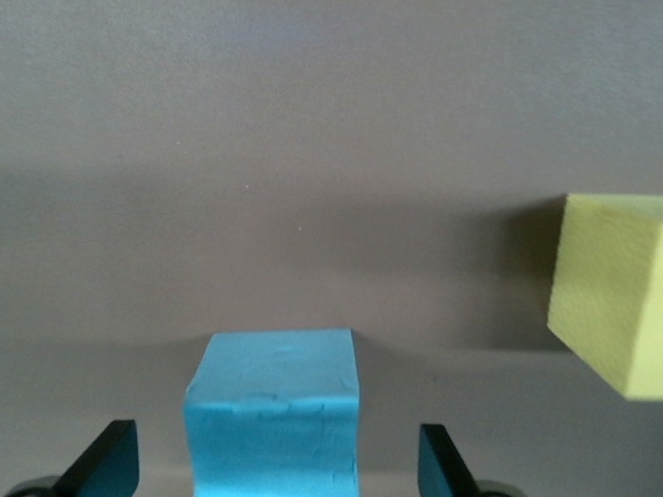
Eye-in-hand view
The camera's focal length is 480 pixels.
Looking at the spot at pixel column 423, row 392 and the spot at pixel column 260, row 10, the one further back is the spot at pixel column 423, row 392.
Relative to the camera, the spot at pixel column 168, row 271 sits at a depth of 209 mm.
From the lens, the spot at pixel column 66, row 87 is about 189 mm away.
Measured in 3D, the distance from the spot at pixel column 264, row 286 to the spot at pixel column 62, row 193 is 94 mm.
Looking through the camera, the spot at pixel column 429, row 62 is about 190 mm away.
